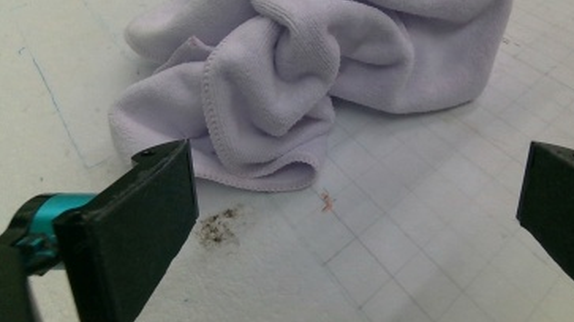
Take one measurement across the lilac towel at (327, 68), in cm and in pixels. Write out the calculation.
Actual size: about 19.6 cm
Endpoints: (158, 68), (490, 68)
Apparent size = 490 - 158 = 332 px
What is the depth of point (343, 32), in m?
0.17
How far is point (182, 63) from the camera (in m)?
0.18
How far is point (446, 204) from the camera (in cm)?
17.6
